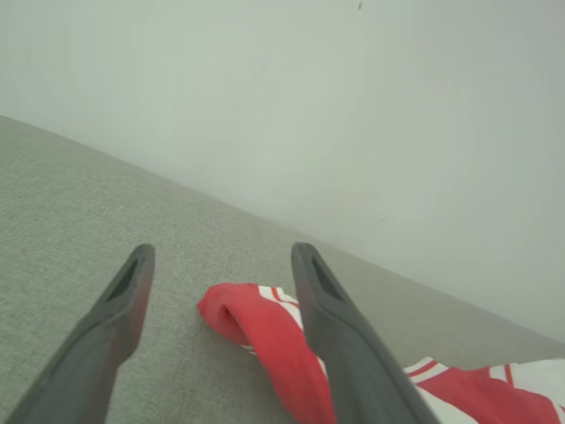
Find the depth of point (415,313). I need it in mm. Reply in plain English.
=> Point (415,313) has a depth from the camera of 366 mm.
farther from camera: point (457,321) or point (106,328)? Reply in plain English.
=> Out of point (457,321) and point (106,328), the one further from the camera is point (457,321).
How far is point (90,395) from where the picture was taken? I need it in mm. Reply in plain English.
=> Along the camera's viewing axis, point (90,395) is 57 mm out.
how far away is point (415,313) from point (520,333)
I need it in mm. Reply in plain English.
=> The distance of point (520,333) from point (415,313) is about 189 mm.
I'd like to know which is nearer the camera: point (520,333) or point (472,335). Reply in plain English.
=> Of point (520,333) and point (472,335), nearest the camera position is point (472,335).
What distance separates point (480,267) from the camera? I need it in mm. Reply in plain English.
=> The camera sees point (480,267) at a depth of 620 mm.
